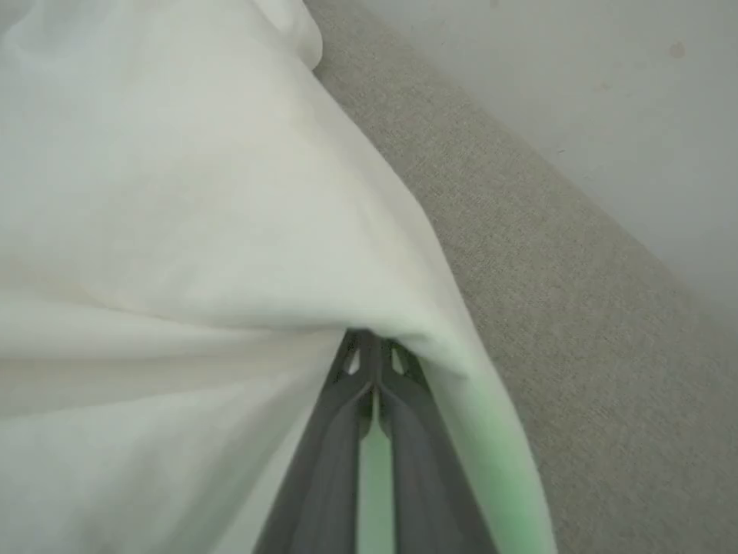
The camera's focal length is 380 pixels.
As seen in the photo, which lies farther from the camera: the point at (422, 45) or the point at (703, 471)? Format: JSON

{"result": "point at (422, 45)"}

quick q: the point at (403, 96) under 96 millimetres from the cam? Format: JSON

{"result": false}

How distant is the point at (682, 412) from the point at (512, 226) (mm)? Format: JSON

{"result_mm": 127}

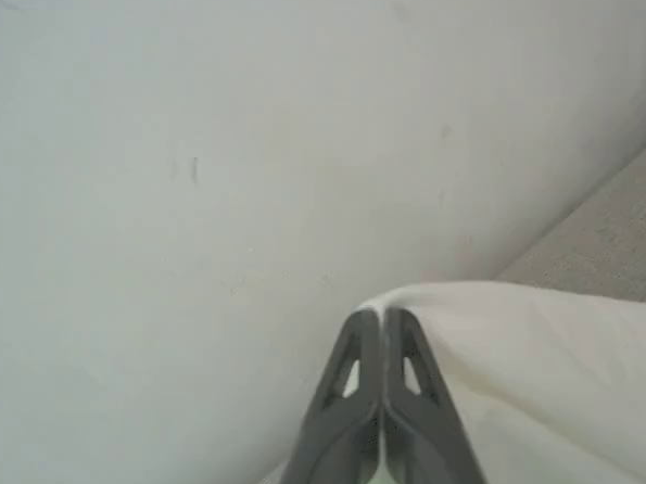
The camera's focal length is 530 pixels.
As seen in the photo, which lies farther from the camera: the point at (57, 410) or the point at (503, 203)? Format: JSON

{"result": "point at (503, 203)"}

quick q: the point at (184, 351) under 500 millimetres from the cam? Format: JSON

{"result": true}

How distant is the point at (503, 203) from the point at (194, 361) (mm)? Format: JSON

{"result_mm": 265}

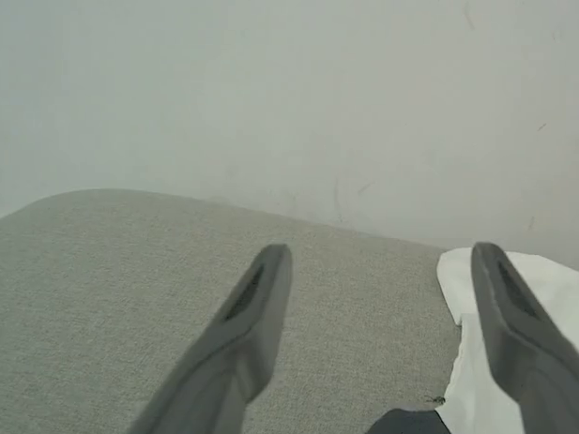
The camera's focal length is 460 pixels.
As seen in the photo, which lies farther from the camera: the point at (78, 108) or the point at (15, 207)? Format: JSON

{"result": "point at (15, 207)"}

quick q: the point at (310, 180) under 400 millimetres from the cam? Format: JSON

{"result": false}

How distant is the point at (554, 122) from the point at (78, 108) (mm)? Format: JSON

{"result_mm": 612}

